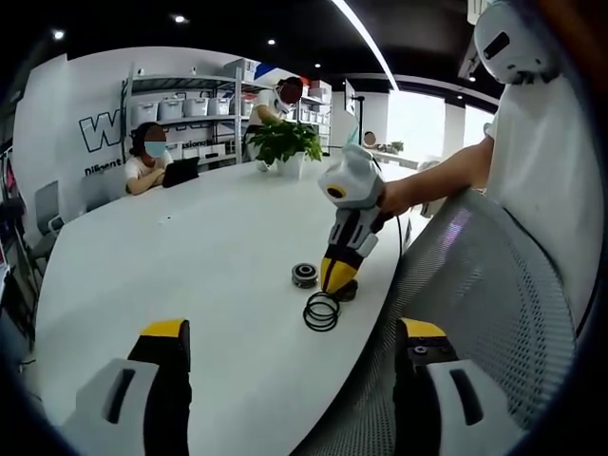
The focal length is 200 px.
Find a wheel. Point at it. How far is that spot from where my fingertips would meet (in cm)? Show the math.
Where the fingertips would meet: pixel (305, 324), depth ~ 11.6 cm
Wheel: pixel (305, 275), depth ~ 30.0 cm
Ahead = object depth - fingertip depth = 30.0 - 11.6 = 18.4 cm
Right of the fingertips ~ 0.5 cm
Down from the fingertips ~ 1.1 cm
Distance = sqrt(ahead**2 + right**2 + down**2) = sqrt(18.4**2 + 0.5**2 + 1.1**2) = 18.4 cm
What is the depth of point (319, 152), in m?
0.952
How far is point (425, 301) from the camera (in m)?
0.214
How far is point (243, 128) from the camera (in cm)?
271.7
